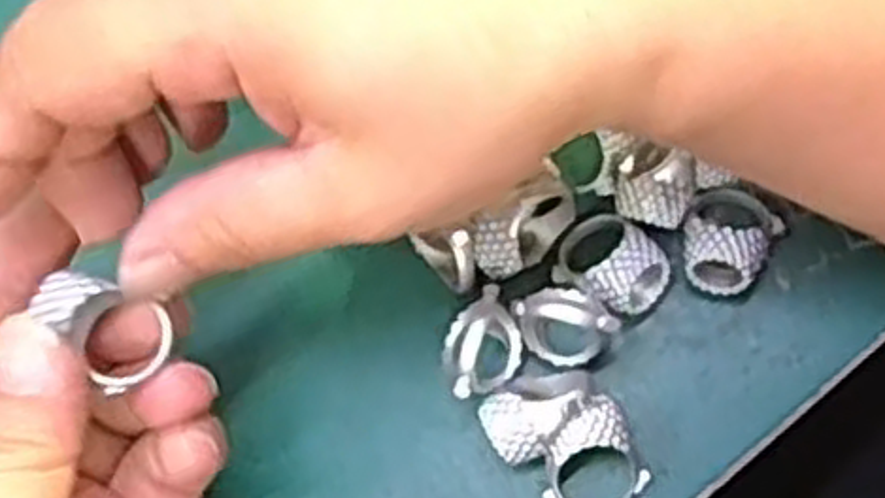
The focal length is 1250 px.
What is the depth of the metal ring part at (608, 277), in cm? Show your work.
Opposite edges: (565, 234), (666, 294)
Physical span: about 2.9 cm
Span in the image = sqrt((666 - 565)^2 + (294 - 234)^2) = 117 px
Distance = focal length * physical span / span in the image = 1250 * 2.9 / 117 = 31.0 cm
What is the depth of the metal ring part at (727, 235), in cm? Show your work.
Opposite edges: (733, 185), (733, 299)
Physical span: about 2.8 cm
Span in the image = 299 - 185 = 114 px
Distance = focal length * physical span / span in the image = 1250 * 2.8 / 114 = 30.7 cm
